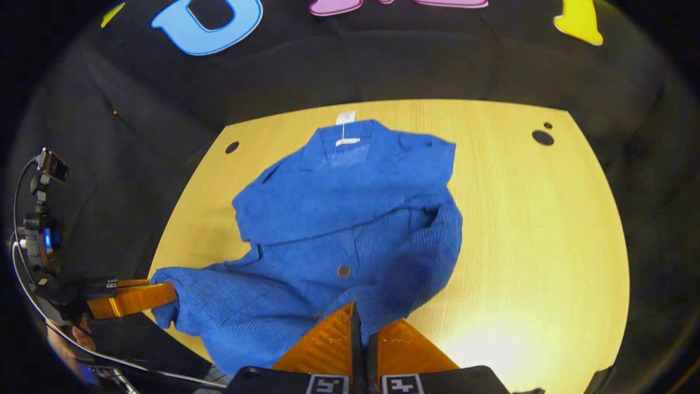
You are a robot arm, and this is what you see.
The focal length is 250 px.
- the table located at (x=535, y=241) vs the spot at pixel (x=340, y=38) closest: the table located at (x=535, y=241)
- real distance the jacket located at (x=339, y=203) to the table located at (x=535, y=241): 33.0 cm
- camera-to-spot at pixel (x=180, y=123) distance: 68.6 cm
- more distant: the jacket located at (x=339, y=203) or the spot at pixel (x=301, y=87): the spot at pixel (x=301, y=87)
